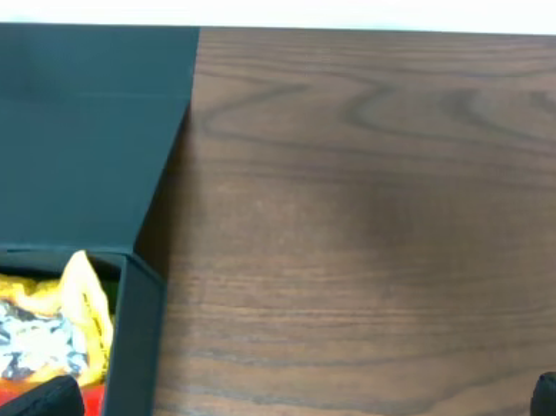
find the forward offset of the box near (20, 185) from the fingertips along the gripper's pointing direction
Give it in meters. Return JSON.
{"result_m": 0.229}
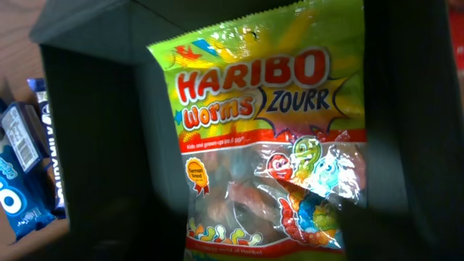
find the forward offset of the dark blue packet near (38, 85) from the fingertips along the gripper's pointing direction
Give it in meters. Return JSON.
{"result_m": 0.159}
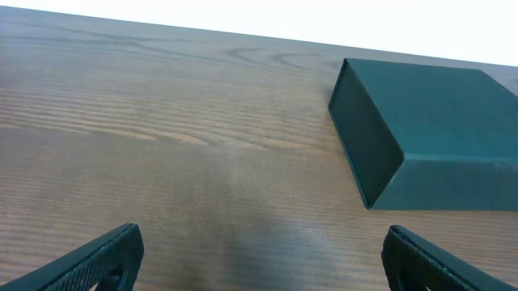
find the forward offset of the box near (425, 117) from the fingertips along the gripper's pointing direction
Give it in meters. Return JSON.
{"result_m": 0.176}
